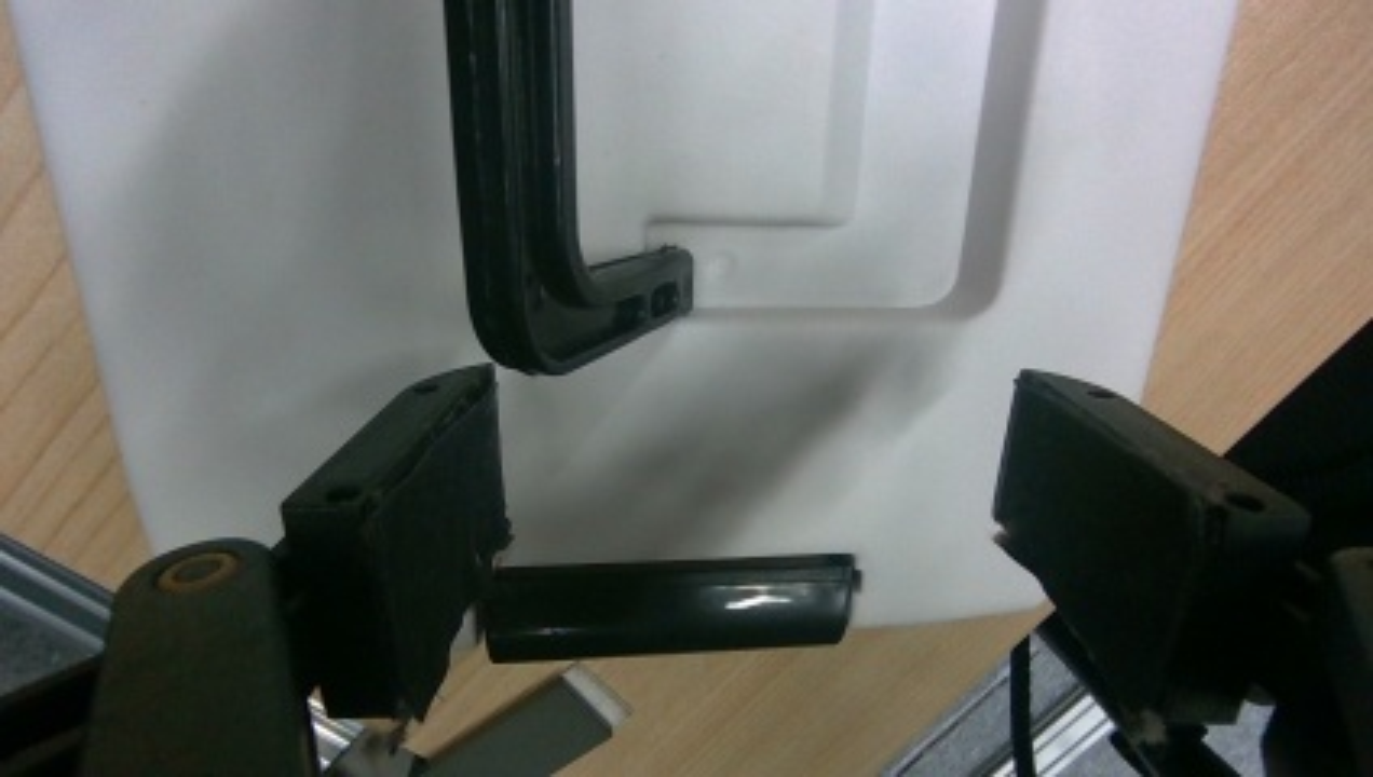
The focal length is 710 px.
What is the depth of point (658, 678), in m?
0.166
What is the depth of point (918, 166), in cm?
11.6
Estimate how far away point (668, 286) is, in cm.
10.5
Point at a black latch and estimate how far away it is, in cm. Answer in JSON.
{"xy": [675, 610], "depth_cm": 12.8}
